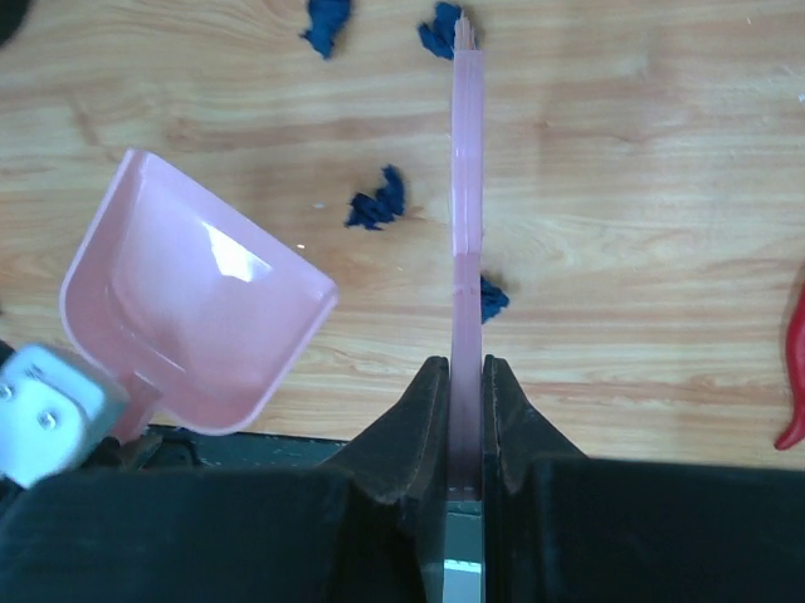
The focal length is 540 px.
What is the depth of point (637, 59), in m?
0.332
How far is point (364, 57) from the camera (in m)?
0.368
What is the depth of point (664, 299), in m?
0.379
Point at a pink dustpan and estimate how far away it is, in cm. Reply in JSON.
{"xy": [195, 304], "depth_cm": 33.8}
